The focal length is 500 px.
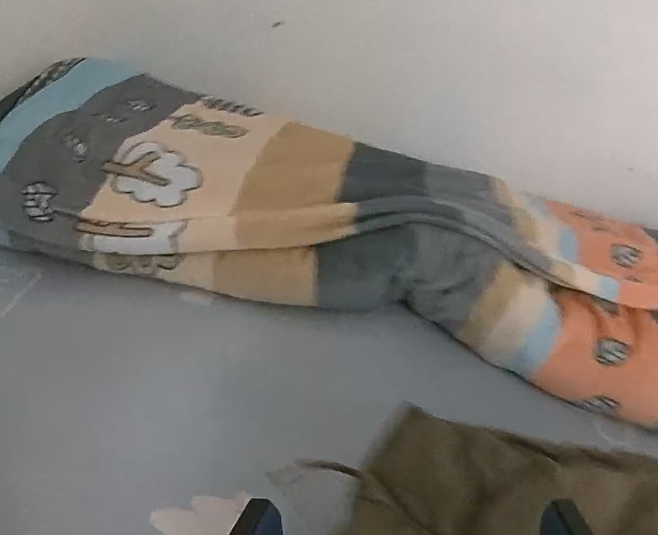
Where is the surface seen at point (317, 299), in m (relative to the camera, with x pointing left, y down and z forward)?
(0.012, 0.033, 0.533)

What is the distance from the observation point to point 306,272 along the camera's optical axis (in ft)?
1.71

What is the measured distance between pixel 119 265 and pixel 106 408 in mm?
195

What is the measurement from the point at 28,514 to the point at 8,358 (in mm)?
184

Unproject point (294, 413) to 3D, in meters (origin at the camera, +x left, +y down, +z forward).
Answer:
(0.032, 0.127, 0.427)

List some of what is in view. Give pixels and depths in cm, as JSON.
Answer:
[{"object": "light blue cloud-print bed sheet", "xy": [53, 446], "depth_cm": 34.6}, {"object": "white wall", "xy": [418, 1], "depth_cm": 79.7}, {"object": "rolled patchwork quilt", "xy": [418, 267], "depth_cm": 52.3}]

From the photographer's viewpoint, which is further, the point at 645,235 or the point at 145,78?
the point at 145,78

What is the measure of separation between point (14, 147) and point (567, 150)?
90.0 cm

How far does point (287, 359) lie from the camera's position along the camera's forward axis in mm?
488

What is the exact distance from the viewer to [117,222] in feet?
1.71

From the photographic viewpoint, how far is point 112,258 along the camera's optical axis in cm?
53.5

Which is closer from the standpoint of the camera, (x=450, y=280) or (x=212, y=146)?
(x=450, y=280)

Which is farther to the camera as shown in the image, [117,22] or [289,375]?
[117,22]

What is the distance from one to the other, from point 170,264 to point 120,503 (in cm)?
27.4

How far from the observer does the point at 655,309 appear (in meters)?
0.54

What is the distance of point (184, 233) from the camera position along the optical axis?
51.6cm

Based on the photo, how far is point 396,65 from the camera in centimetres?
86.0

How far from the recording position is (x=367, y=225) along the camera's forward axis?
520mm
